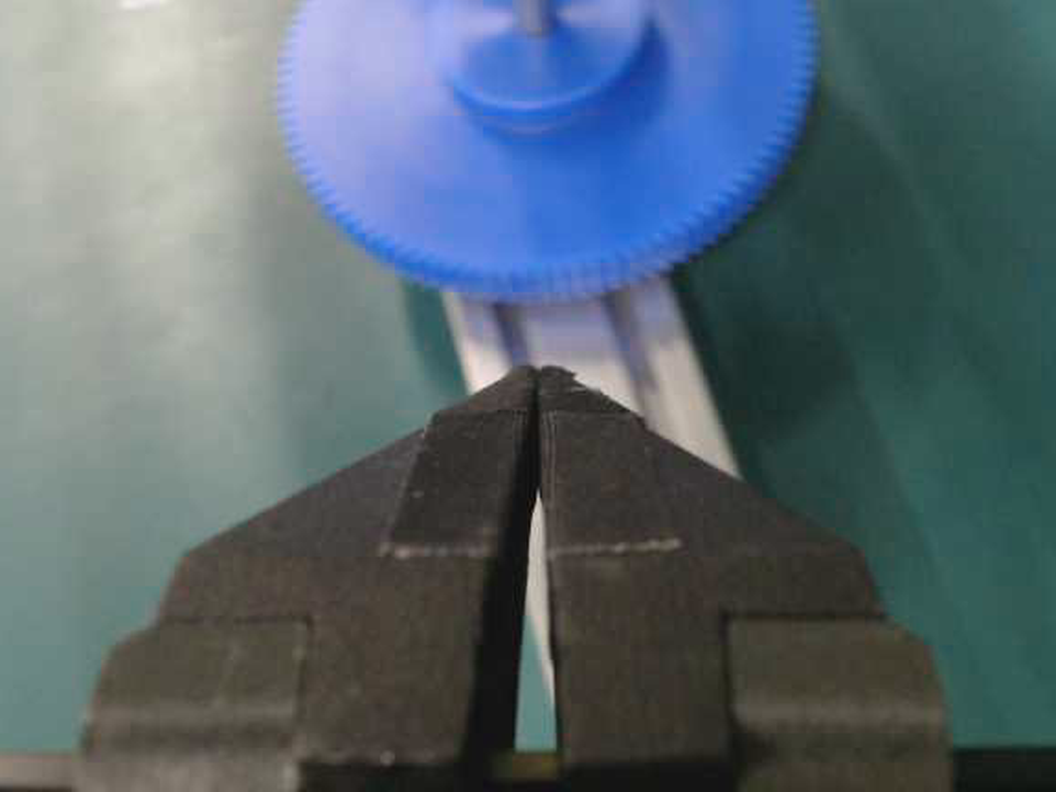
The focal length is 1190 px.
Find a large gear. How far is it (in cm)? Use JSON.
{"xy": [507, 162], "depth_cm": 31.3}
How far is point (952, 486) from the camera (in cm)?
31.2
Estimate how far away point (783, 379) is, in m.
0.332
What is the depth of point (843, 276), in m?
0.344
